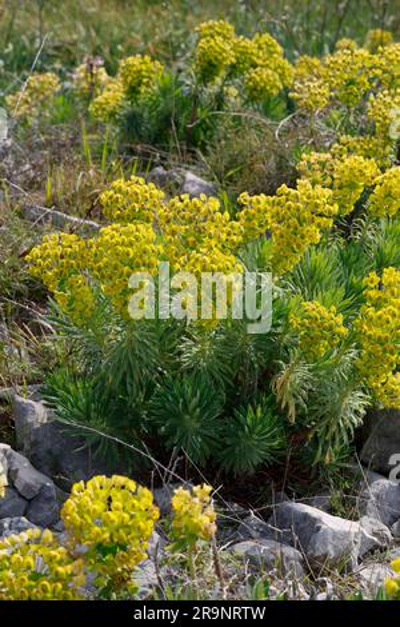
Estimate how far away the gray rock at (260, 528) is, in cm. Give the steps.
Opposite edges: (237, 531), (282, 532)
Physical size ≈ 15.2 cm
Apparent size = √((282 - 237)² + (532 - 531)²) = 45 px
Focal length ≈ 1070 px
Depth = focal length × physical size / apparent size = 1070 × 15.2 / 45 = 361.4 cm
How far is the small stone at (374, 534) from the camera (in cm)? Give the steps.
Opposite edges: (360, 518), (390, 545)
Physical size ≈ 14.0 cm
Apparent size = √((390 - 360)² + (545 - 518)²) = 40 px
Depth = focal length × physical size / apparent size = 1070 × 14.0 / 40 = 374.5 cm
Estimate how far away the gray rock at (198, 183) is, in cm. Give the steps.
Opposite edges: (183, 178), (216, 194)
Physical size ≈ 18.6 cm
Apparent size = √((216 - 183)² + (194 - 178)²) = 37 px
Depth = focal length × physical size / apparent size = 1070 × 18.6 / 37 = 537.9 cm
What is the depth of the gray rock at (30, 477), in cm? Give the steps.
Opposite edges: (9, 448), (54, 488)
Physical size ≈ 20.7 cm
Apparent size = √((54 - 9)² + (488 - 448)²) = 60 px
Depth = focal length × physical size / apparent size = 1070 × 20.7 / 60 = 369.1 cm
